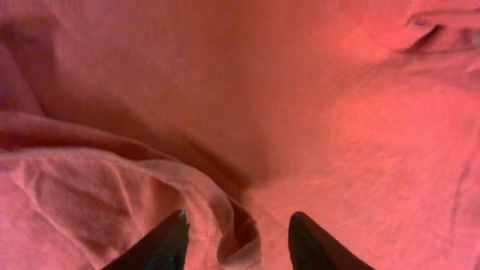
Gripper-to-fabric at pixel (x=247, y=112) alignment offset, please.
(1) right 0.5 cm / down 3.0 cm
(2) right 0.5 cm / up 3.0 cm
(2)
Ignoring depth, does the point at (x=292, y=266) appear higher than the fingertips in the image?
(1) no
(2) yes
(1)
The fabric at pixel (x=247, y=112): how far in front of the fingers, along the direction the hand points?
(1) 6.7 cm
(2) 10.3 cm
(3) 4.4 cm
(3)
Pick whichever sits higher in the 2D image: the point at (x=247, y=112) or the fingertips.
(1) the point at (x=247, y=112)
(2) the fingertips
(1)
